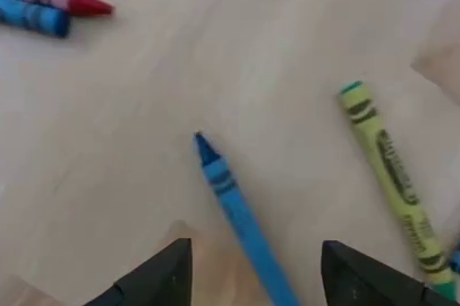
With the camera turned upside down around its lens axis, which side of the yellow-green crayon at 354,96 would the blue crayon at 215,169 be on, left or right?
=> right
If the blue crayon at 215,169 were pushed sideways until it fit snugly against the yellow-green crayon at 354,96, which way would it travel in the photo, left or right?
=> right
